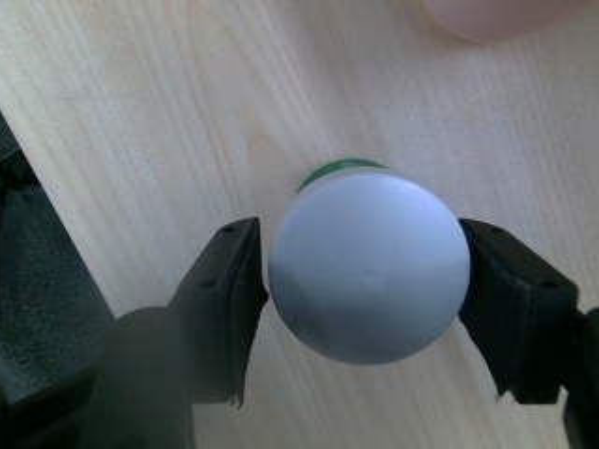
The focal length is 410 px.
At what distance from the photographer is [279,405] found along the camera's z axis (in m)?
0.153

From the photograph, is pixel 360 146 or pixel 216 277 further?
pixel 360 146

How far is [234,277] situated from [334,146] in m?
0.066

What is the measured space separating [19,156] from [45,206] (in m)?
0.045

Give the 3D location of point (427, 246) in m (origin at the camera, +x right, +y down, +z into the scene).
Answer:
(0.024, 0.004, 0.074)

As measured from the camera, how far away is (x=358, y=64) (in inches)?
4.86

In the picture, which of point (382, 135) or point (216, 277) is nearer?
point (216, 277)

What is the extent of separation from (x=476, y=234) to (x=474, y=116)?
0.054 metres

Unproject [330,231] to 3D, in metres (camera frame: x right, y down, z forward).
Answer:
(0.006, 0.001, 0.075)

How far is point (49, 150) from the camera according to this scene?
0.444ft

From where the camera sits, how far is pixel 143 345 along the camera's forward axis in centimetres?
6.4

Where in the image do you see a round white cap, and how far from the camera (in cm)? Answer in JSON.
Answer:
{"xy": [369, 277], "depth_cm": 7.5}

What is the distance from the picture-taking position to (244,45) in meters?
0.125

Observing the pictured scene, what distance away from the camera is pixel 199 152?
0.436 feet

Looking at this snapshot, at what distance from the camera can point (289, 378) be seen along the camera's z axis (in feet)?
0.494

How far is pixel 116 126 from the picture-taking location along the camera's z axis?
133 millimetres

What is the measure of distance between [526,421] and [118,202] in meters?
0.167
